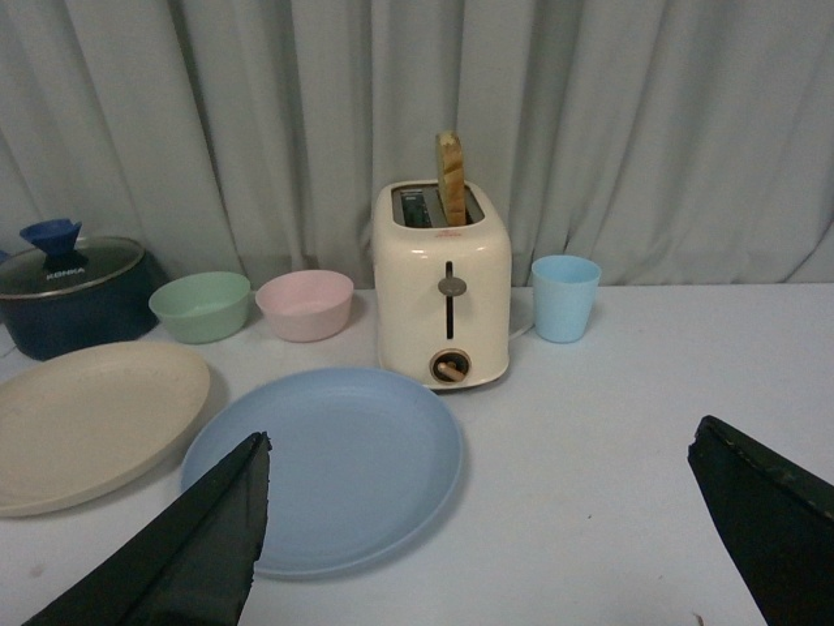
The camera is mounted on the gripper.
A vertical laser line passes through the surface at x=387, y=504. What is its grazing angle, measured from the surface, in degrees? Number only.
88
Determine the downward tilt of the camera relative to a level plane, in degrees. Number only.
30
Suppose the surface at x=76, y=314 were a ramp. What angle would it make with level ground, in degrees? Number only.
85
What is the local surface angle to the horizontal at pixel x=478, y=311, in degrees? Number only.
87
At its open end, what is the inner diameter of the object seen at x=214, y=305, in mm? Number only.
105
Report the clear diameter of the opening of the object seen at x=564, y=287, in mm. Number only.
68
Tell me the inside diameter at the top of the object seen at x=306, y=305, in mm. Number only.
107
